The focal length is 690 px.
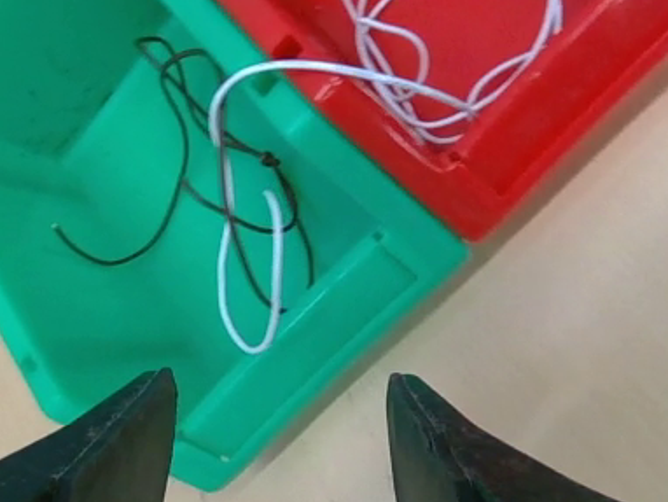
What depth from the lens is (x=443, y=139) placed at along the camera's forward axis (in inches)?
8.65

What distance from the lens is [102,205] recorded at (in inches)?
11.59

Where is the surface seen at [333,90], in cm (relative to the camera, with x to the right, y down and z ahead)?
(0.0, -3.9, 17.0)

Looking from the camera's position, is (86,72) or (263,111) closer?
(263,111)

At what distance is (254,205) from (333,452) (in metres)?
0.097

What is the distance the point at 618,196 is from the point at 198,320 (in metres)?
0.156

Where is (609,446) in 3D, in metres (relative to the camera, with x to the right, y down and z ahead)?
(0.083, 0.059, 0.205)

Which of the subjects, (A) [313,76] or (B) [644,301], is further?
(B) [644,301]

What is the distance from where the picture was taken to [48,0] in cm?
24.8

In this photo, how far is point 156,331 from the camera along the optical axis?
10.10 inches

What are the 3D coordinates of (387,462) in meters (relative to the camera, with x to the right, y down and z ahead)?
(0.018, 0.073, 0.233)

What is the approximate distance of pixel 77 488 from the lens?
86mm

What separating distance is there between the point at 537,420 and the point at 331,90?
0.397ft

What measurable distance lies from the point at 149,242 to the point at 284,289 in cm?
6.5

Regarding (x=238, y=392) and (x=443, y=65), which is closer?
(x=238, y=392)

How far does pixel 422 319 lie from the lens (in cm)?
23.4

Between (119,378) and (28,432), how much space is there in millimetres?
122

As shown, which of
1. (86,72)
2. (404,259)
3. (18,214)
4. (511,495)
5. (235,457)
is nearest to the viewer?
(511,495)

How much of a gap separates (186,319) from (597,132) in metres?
0.162

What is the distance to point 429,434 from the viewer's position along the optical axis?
0.342ft

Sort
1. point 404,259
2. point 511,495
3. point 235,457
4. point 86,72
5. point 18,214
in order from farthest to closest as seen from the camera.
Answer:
point 86,72, point 18,214, point 235,457, point 404,259, point 511,495

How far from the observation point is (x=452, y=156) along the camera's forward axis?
0.189 meters

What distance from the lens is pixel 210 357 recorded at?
0.261m
